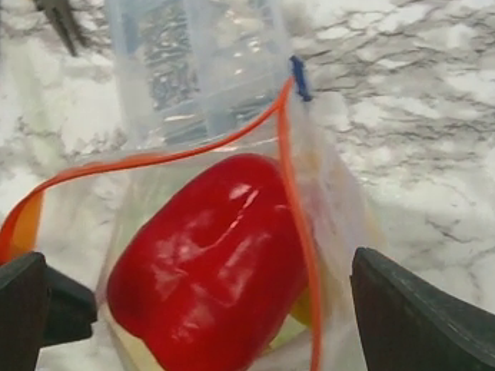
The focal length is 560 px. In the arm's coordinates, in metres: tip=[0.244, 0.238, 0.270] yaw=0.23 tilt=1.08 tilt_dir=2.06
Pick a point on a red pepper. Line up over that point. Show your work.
Red pepper: at (206, 281)
Spot straight below the gripper: (277, 268)
Offset right in the image ≈ -0.023 m
Offset up in the image ≈ -0.005 m
Image right, in the arm's axes = (cos(yaw), sin(yaw)) = (cos(0.23), sin(0.23)) = (0.974, 0.228)
Image up, in the arm's axes = (-sin(yaw), cos(yaw)) = (-0.228, 0.974)
Move = offset right × image right + offset up × image up = -0.023 × (0.974, 0.228) + (-0.005) × (-0.228, 0.974) = (-0.021, -0.010) m
Target = tip + move = (0.244, 0.238) + (-0.021, -0.010) = (0.223, 0.228) m
Length of the move = √((-0.021)² + (-0.010)²) = 0.023 m
Already lined up (within 0.02 m)? 0.023 ≥ 0.02, so no
